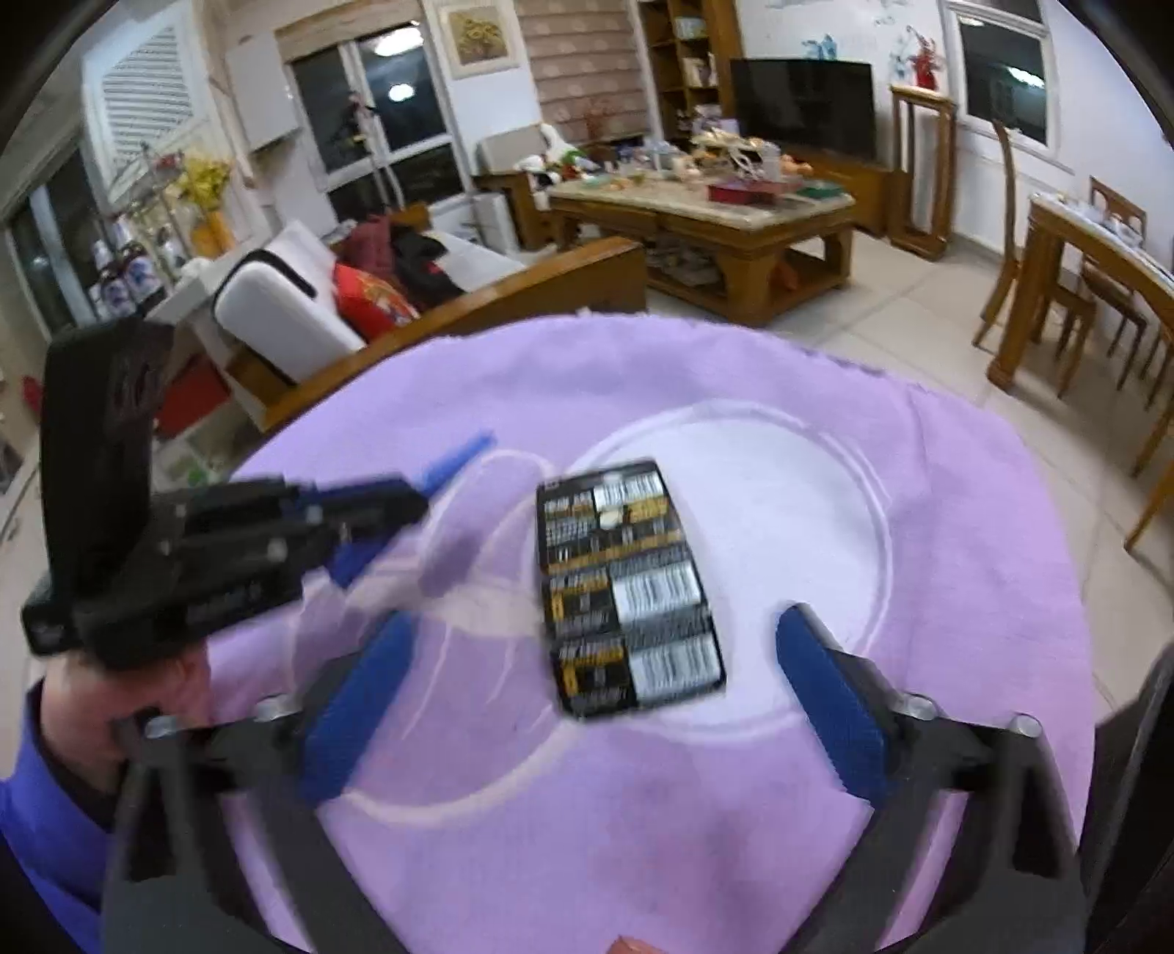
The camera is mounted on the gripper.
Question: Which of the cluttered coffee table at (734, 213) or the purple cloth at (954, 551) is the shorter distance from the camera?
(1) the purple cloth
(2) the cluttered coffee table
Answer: (1)

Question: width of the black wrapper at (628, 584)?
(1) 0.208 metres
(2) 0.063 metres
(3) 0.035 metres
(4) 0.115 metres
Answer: (2)

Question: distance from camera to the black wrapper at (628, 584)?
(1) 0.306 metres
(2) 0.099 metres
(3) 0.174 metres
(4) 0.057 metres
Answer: (3)

